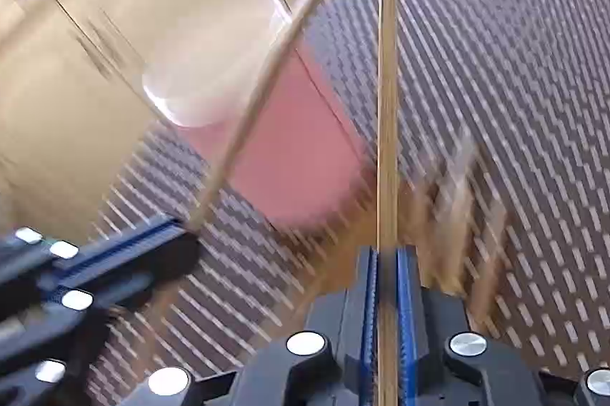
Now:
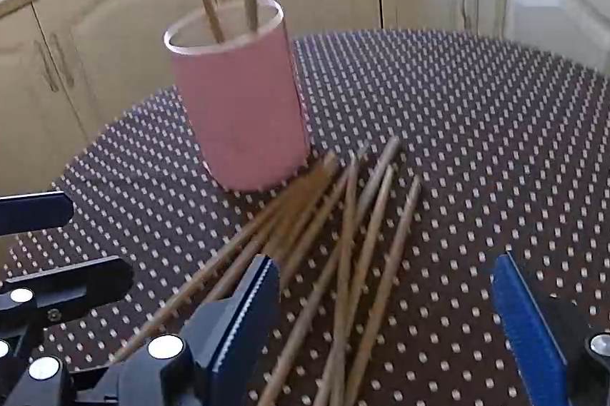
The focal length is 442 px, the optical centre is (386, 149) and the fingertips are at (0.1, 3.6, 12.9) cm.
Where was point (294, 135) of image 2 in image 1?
[337, 159]
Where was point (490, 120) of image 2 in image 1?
[580, 93]
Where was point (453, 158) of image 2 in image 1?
[539, 158]
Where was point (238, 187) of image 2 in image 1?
[285, 219]
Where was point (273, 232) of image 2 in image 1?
[330, 282]
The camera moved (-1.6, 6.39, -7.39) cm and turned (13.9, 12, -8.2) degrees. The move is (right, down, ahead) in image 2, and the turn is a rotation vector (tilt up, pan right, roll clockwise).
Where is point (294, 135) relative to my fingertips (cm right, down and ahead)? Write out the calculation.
Same point in image 1: (337, 159)
Lens distortion: small
Without the rotation = (337, 159) rotated by (-13.9, -12, 8.2) degrees = (227, 257)
Disparity in y = 257 − 135 = 122 px
Pixels from centre = 257 − 149 = 108 px
Depth = (focal length × move down − pixels from centre × move ahead) / disparity = (442 × 6.39 − 108 × (-7.39)) / 122 = (2824.38 − (-798.12)) / 122 = 3622.5 / 122 = 29.7 cm
Right of the camera = (x − centre x) × depth / focal length = (294 − 386) × 29.7 / 442 = -6.2 cm
Down from the camera = (y − centre y) × depth / focal length = (135 − 149) × 29.7 / 442 = -0.9 cm
From the fingertips = (right, down, depth) − fingertips = (-6.2, -0.9, 29.7) − (0.1, 3.6, 12.9) = (-6.3, -4.5, 16.8) cm
Between the fingers? no
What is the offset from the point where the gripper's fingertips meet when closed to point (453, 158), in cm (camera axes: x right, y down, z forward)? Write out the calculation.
Same point in image 1: (539, 158)
Lens distortion: small
Without the rotation = (539, 158) rotated by (-13.9, -12, 8.2) degrees = (434, 280)
Disparity in y = 280 − 158 = 122 px
Pixels from centre = 280 − 149 = 131 px
Depth = (focal length × move down − pixels from centre × move ahead) / disparity = (442 × 6.39 − 131 × (-7.39)) / 122 = (2824.38 − (-968.09)) / 122 = 3792.47 / 122 = 31.1 cm
Right of the camera = (x − centre x) × depth / focal length = (453 − 386) × 31.1 / 442 = 4.7 cm
Down from the camera = (y − centre y) × depth / focal length = (158 − 149) × 31.1 / 442 = 0.6 cm
From the fingertips = (right, down, depth) − fingertips = (4.7, 0.6, 31.1) − (0.1, 3.6, 12.9) = (4.6, -3.0, 18.2) cm
Between the fingers? no
